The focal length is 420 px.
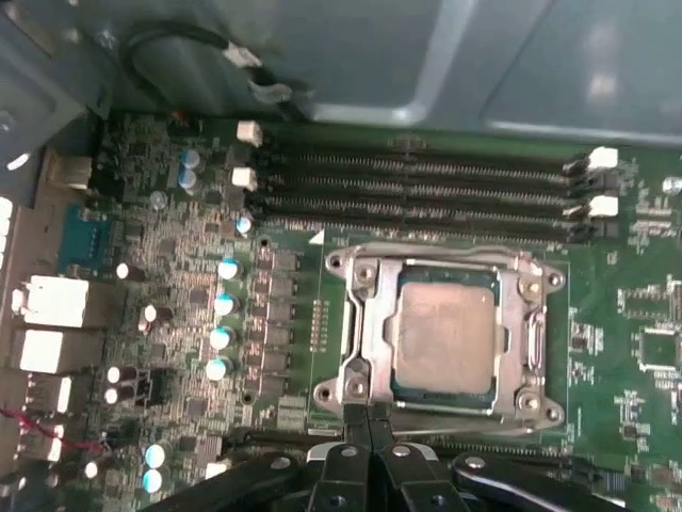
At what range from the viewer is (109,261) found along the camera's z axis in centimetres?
18.4

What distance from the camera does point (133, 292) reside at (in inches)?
7.20

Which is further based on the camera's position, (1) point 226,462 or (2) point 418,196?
(2) point 418,196

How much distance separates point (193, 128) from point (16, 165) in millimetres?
71

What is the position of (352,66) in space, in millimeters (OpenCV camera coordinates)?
(5, -73, 158)

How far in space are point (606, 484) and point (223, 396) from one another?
15.0 centimetres

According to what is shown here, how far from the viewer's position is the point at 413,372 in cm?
16.9

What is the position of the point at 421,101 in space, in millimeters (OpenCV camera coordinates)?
(34, -66, 174)

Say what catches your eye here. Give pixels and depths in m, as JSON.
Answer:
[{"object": "cpu cover", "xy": [367, 320], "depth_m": 0.174}]

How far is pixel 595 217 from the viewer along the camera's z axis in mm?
171

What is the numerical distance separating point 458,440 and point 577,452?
0.049m

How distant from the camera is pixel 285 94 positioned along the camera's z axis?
174 mm

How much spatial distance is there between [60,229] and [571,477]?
22.8 centimetres

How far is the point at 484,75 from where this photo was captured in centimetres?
15.0

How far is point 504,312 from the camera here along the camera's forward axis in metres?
0.172

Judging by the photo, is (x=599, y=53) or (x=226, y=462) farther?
(x=226, y=462)

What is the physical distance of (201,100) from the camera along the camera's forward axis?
182 mm

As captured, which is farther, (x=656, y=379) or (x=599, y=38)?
(x=656, y=379)
